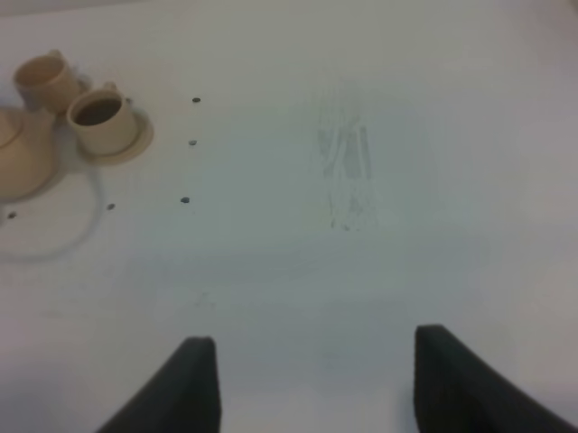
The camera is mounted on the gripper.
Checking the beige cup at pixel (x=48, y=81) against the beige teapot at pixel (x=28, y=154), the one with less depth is the beige teapot.
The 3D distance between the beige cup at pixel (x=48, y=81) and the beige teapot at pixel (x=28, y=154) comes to 12.9 cm.
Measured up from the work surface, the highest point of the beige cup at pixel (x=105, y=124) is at 4.4 cm.
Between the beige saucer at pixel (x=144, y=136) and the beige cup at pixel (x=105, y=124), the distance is 5.0 cm.
